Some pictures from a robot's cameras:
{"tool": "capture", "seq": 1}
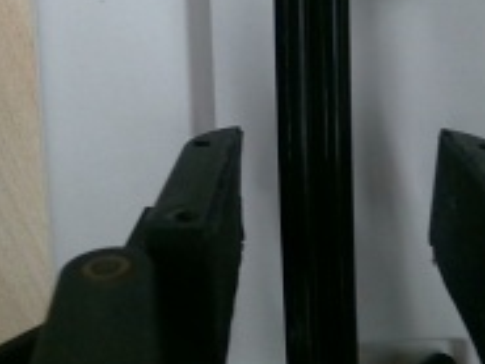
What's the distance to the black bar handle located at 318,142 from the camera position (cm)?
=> 7.6cm
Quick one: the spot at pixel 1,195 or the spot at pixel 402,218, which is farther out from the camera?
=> the spot at pixel 1,195
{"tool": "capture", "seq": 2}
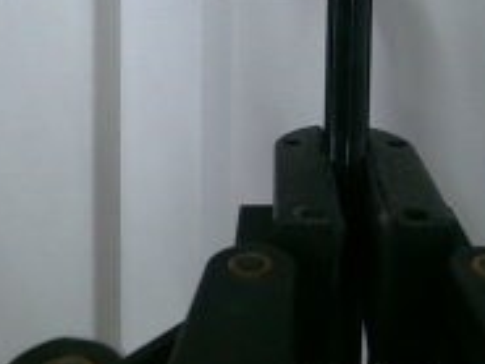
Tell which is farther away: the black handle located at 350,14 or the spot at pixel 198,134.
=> the spot at pixel 198,134
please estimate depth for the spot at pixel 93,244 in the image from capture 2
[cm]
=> 22.8cm
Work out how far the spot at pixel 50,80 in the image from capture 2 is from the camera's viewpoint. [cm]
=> 22.0cm
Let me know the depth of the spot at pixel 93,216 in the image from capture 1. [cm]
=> 13.0cm
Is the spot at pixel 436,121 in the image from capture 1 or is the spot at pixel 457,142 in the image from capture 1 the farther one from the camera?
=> the spot at pixel 436,121 in the image from capture 1
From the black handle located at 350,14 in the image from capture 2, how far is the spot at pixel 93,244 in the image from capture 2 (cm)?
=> 16.7cm
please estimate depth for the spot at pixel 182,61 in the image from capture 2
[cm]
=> 21.9cm
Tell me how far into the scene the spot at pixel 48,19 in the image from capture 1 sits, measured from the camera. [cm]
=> 12.2cm
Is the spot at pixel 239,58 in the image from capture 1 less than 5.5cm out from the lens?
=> no
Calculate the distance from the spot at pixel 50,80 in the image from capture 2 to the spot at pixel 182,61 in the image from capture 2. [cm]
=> 5.0cm
